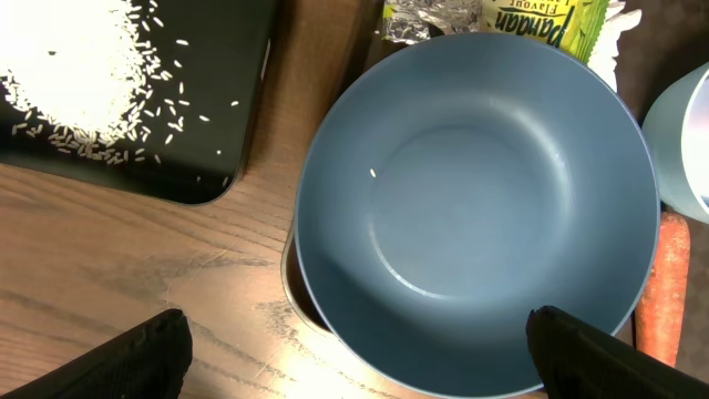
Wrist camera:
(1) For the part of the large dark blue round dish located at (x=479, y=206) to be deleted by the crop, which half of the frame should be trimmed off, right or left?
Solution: right
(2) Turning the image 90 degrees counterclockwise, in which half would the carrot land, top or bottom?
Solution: top
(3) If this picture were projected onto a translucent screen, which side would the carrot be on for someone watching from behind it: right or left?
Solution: left
